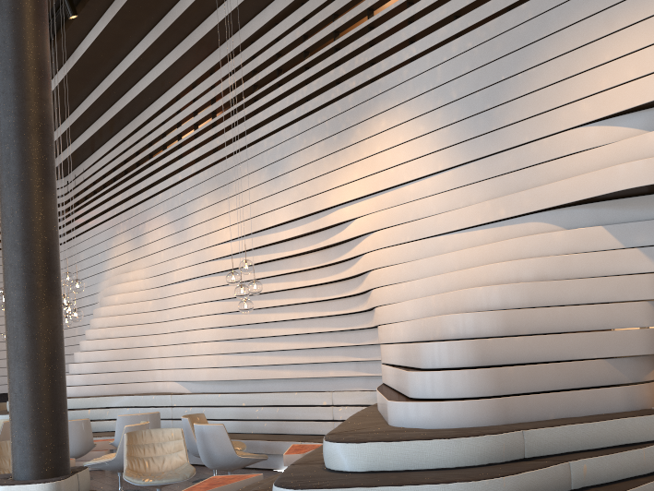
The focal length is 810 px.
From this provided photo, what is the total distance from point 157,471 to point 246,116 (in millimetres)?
4584

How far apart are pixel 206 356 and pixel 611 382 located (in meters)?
6.73

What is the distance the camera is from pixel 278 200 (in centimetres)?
936

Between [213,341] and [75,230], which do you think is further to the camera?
[75,230]

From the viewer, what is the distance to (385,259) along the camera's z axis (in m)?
7.69

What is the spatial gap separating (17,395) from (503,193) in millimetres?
3886

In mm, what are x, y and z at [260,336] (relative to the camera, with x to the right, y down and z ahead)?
(-843, 1155, 10245)

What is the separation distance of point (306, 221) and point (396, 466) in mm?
4799

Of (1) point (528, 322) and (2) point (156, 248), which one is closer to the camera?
(1) point (528, 322)

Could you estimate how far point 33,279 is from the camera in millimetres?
5226

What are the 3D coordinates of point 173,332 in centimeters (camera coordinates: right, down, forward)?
(-233, 133, 1223)

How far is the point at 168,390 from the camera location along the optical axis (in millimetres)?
12017

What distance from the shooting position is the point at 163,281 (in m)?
12.2

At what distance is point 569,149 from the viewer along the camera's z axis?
595 cm

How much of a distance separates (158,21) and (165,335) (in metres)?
4.48

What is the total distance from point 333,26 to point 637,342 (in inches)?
186

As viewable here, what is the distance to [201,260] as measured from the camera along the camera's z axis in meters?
11.1

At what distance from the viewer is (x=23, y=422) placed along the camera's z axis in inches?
201

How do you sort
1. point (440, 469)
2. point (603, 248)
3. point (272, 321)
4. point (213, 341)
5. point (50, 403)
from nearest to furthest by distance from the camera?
point (440, 469) < point (50, 403) < point (603, 248) < point (272, 321) < point (213, 341)

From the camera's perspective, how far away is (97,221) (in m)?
14.9

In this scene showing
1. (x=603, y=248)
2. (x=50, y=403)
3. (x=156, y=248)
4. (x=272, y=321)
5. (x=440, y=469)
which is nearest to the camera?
(x=440, y=469)

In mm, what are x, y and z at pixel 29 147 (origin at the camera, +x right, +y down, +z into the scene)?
(-1961, -647, 5345)

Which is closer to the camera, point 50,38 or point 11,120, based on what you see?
point 11,120
